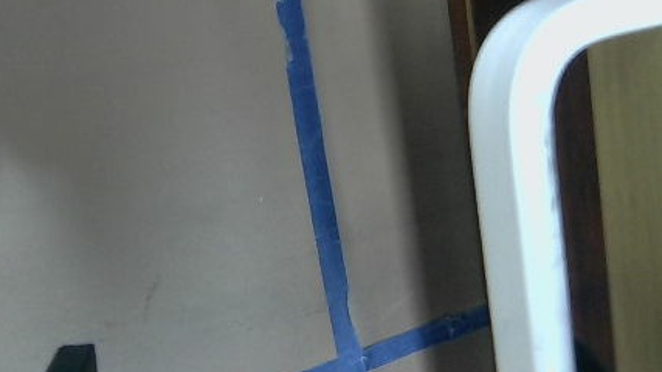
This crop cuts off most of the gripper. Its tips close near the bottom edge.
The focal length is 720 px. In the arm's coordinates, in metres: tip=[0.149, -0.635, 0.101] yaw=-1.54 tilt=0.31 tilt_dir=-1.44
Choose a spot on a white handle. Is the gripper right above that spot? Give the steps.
White handle: at (529, 48)
Spot straight below the gripper: (205, 235)
Error right in the picture ≈ 0.034 m
Error up in the picture ≈ 0.068 m
Picture right, in the arm's axes = (cos(yaw), sin(yaw)) = (cos(-1.54), sin(-1.54)) = (0.031, -1.000)
Picture up, in the arm's axes = (-sin(yaw), cos(yaw)) = (1.000, 0.031)
Move = error right × picture right + error up × picture up = 0.034 × (0.031, -1.000) + 0.068 × (1.000, 0.031) = (0.069, -0.032) m
Target = tip + move = (0.149, -0.635) + (0.069, -0.032) = (0.218, -0.667) m
Length of the move = √(0.069² + (-0.032)²) = 0.076 m
Lined up (within 0.02 m)? 0.076 ≥ 0.02, so no
